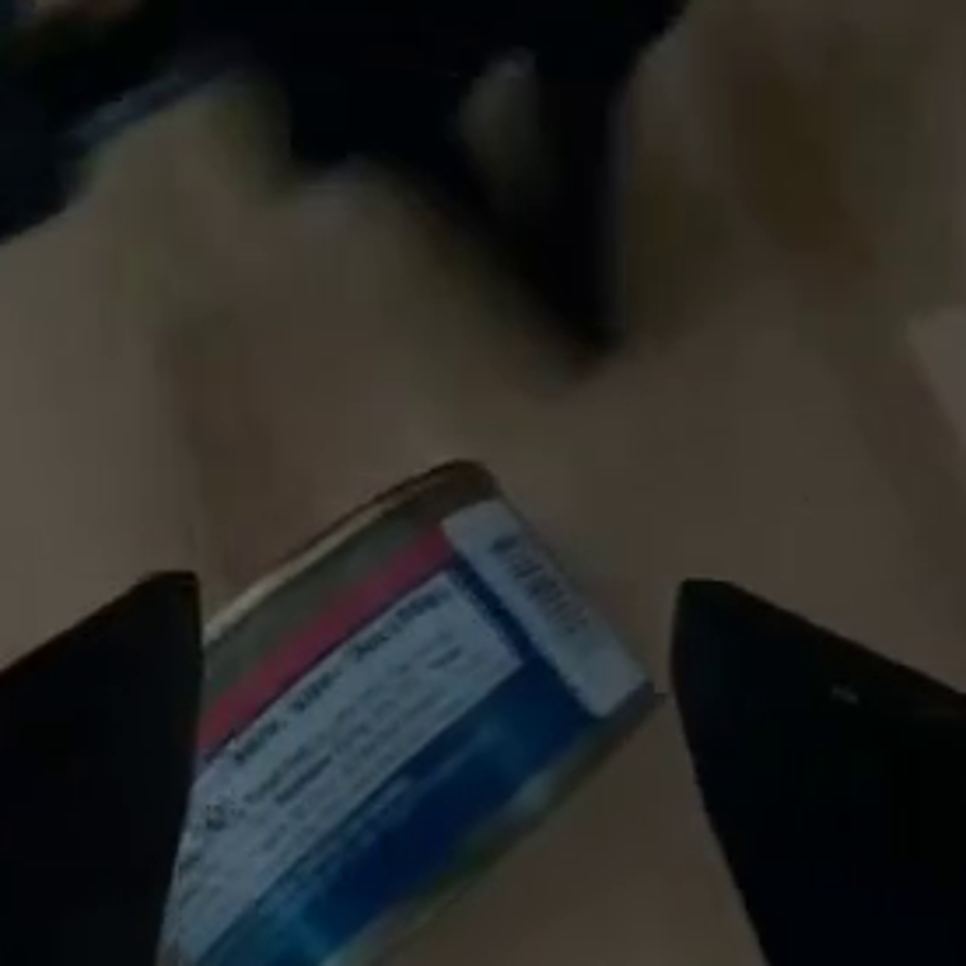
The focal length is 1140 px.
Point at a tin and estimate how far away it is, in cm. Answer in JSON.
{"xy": [428, 684], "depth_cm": 14.1}
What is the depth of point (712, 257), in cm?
22.0
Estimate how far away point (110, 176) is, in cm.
27.1
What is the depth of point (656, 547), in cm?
21.0
